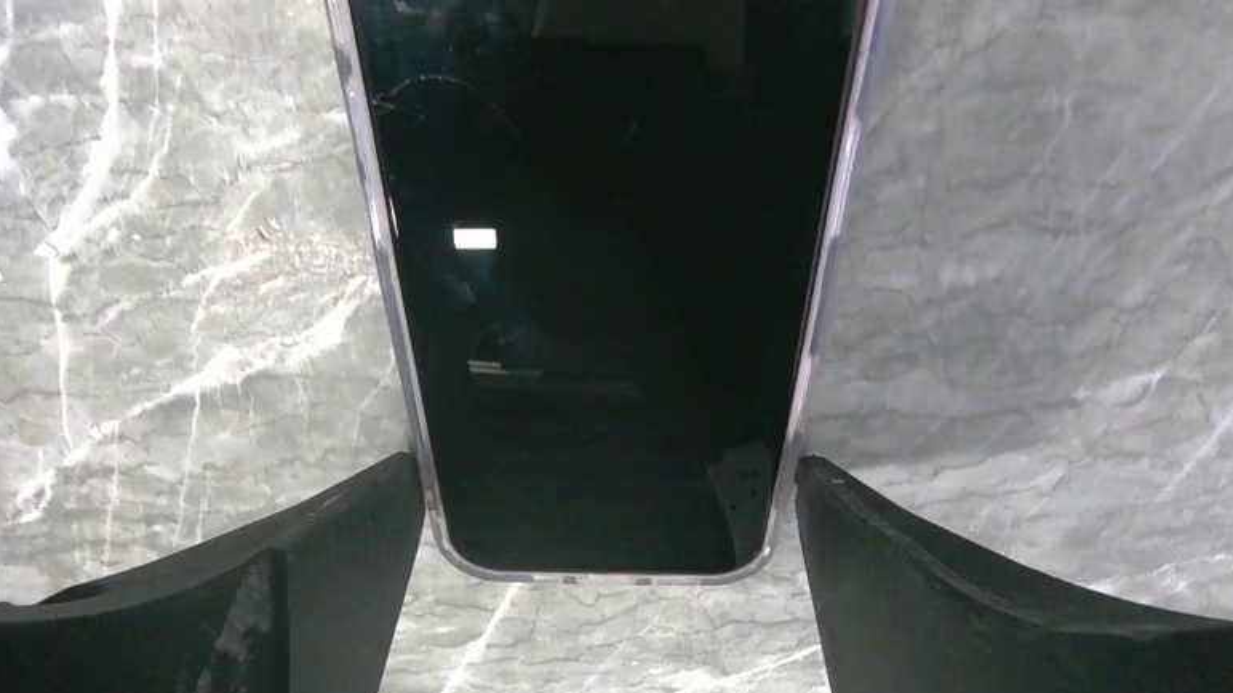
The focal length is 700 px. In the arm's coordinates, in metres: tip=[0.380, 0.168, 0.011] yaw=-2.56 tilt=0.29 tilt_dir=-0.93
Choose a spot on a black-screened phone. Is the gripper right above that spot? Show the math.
Black-screened phone: at (600, 240)
Spot straight below the gripper: (606, 468)
Offset right in the image ≈ 0.001 m
Offset up in the image ≈ 0.052 m
Image right, in the arm's axes = (cos(yaw), sin(yaw)) = (cos(-2.56), sin(-2.56)) = (-0.836, -0.549)
Image up, in the arm's axes = (-sin(yaw), cos(yaw)) = (0.549, -0.836)
Move = offset right · image right + offset up · image up = 0.001 · (-0.836, -0.549) + 0.052 · (0.549, -0.836) = (0.028, -0.044) m
New position = tip + move = (0.380, 0.168) + (0.028, -0.044) = (0.408, 0.124) m
Distance to move = √(0.028² + (-0.044)²) = 0.052 m
Lined up (within 0.02 m)? 0.052 ≥ 0.02, so no
